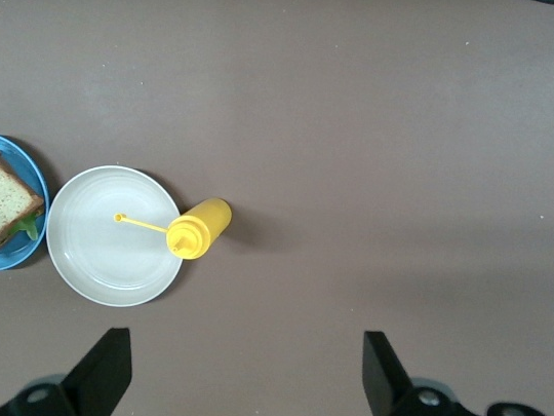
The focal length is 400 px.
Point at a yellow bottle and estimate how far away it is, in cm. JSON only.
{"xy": [199, 226], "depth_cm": 41.3}
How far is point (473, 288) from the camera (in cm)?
54.1
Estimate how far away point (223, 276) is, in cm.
56.6
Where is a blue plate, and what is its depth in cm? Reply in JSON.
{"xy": [20, 247], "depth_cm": 57.3}
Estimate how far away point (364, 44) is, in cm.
50.8
